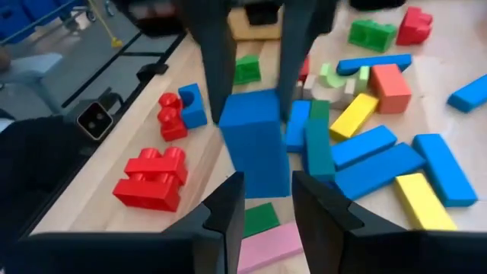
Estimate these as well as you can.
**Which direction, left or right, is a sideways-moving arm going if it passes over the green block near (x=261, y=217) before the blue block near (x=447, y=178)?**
right

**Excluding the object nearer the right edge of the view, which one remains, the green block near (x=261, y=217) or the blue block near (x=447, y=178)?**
the green block

